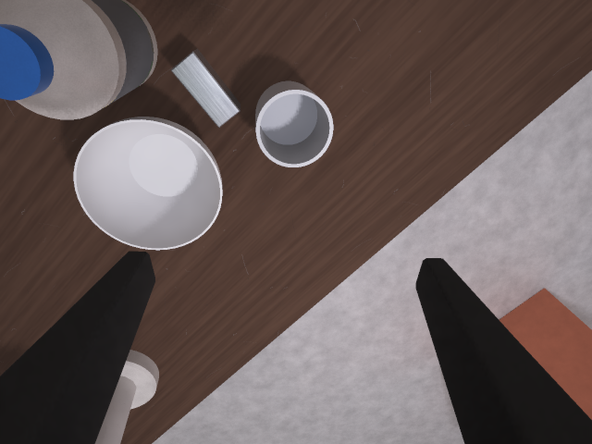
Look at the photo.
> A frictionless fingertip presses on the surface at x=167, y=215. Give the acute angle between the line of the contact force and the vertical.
58 deg.
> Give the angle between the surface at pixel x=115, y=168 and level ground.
54 deg.
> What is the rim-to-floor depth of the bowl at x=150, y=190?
5 centimeters.
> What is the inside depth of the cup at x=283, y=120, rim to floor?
5 centimeters.
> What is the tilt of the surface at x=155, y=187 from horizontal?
0 deg.
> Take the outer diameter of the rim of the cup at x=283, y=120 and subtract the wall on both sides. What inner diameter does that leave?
5 centimeters.
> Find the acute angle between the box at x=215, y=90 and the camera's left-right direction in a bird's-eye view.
55 deg.
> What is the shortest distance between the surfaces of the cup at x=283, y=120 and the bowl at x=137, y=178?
4 centimeters.
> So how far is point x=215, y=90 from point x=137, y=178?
12 centimeters.
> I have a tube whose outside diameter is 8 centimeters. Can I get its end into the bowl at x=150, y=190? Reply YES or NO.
YES.
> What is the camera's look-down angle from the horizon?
61 deg.
